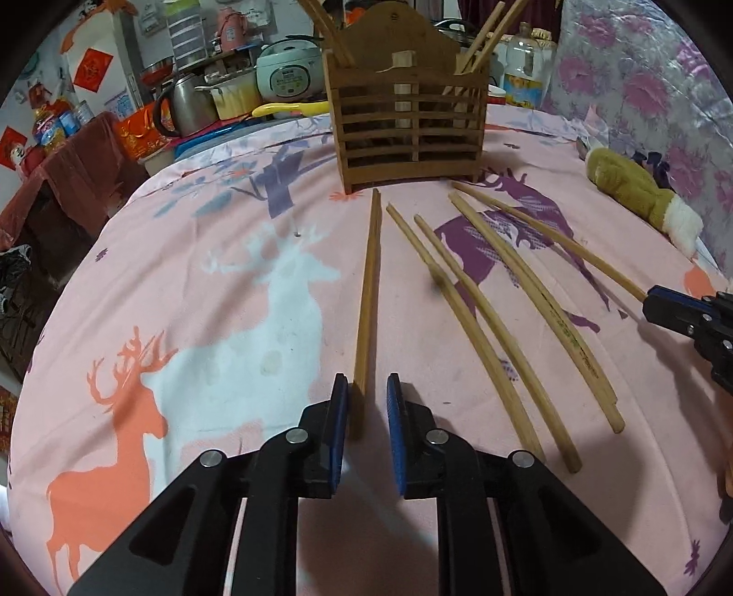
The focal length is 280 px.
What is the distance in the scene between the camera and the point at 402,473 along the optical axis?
0.225 ft

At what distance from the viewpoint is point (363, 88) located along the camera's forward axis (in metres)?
0.176

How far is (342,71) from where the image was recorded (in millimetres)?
161

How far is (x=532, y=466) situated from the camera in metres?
0.061

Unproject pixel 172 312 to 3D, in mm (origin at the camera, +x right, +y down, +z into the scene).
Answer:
(-135, 0, 162)

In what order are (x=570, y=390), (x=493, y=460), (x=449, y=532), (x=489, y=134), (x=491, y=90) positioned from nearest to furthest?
(x=449, y=532), (x=493, y=460), (x=570, y=390), (x=489, y=134), (x=491, y=90)

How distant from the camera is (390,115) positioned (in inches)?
7.74

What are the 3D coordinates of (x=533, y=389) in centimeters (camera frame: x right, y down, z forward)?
(8.1, 3.8, 11.8)

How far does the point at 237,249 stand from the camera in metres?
0.197

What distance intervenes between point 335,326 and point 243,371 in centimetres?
5.5

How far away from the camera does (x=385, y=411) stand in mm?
120

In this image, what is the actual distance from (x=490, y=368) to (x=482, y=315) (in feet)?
0.107

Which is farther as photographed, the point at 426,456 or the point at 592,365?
the point at 592,365

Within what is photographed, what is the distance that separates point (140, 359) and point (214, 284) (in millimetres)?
75

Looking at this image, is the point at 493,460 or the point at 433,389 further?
the point at 433,389

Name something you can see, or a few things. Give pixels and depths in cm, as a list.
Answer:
- wooden slatted utensil holder (408, 128): 20.9 cm

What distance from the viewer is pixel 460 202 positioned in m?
0.218

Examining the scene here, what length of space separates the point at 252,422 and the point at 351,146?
22.5cm
